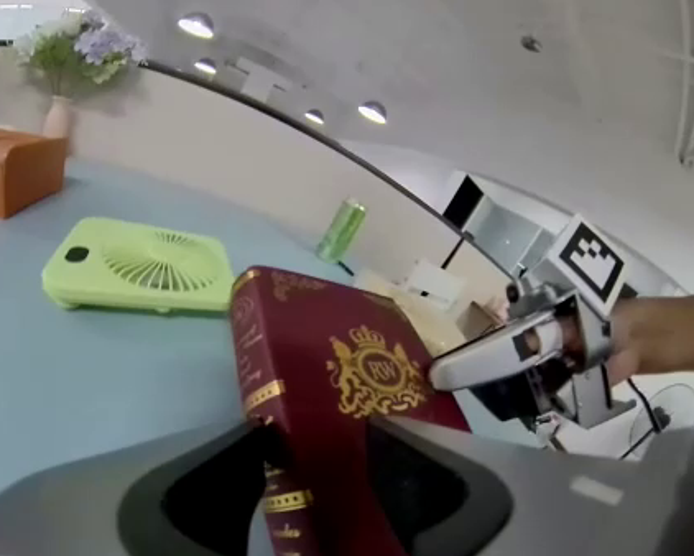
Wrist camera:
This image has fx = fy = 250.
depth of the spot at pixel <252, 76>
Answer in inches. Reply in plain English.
The spot at pixel <252, 76> lies at roughly 182.6 inches from the camera.

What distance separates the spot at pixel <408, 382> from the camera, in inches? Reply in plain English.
The camera is separated from the spot at pixel <408, 382> by 6.4 inches.

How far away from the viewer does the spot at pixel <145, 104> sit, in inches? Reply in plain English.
Measured from the camera, the spot at pixel <145, 104> is 15.1 inches away.

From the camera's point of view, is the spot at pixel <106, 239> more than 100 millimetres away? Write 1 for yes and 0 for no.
1

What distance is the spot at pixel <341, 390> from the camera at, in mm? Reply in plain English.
The camera sees the spot at pixel <341, 390> at a depth of 119 millimetres.

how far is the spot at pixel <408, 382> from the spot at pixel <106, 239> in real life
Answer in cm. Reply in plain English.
The estimated distance from the spot at pixel <408, 382> to the spot at pixel <106, 239> is 28.5 centimetres.

